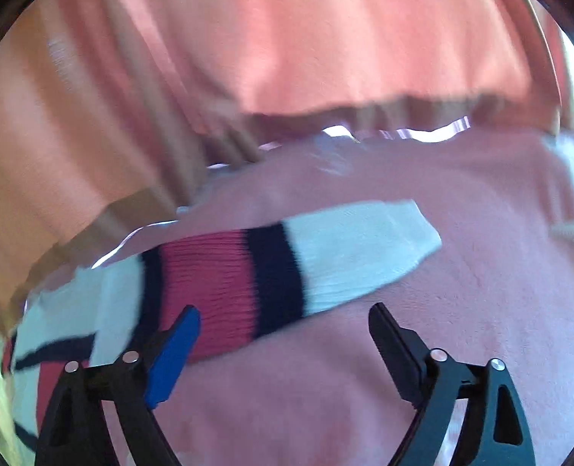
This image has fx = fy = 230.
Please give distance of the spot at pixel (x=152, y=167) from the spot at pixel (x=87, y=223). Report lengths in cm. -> Best guess: 17.4 cm.
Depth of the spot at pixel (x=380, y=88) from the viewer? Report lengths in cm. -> Estimated at 28.2 cm.
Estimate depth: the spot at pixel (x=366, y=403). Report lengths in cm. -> Approximately 10.8 cm.
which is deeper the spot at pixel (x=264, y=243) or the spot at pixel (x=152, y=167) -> The spot at pixel (x=152, y=167) is further.
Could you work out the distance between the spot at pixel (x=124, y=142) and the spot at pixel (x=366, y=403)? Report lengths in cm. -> Straight line: 37.0 cm.
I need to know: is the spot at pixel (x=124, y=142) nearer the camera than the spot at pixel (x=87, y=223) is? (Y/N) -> Y
